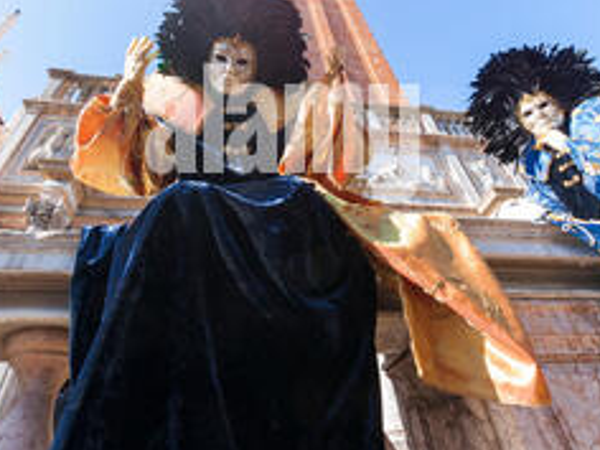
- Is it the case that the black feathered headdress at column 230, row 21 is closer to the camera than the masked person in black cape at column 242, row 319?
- no
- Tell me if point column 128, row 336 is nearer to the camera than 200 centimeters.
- yes
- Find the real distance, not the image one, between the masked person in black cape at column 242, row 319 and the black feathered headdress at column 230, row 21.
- 131.3 centimeters
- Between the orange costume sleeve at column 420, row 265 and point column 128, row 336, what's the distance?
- 57.4 centimeters
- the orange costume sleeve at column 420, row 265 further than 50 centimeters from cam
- yes
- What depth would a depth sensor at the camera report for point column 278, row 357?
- 110.9 centimeters
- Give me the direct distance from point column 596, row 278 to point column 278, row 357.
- 91.5 centimeters
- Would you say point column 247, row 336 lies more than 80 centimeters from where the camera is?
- yes
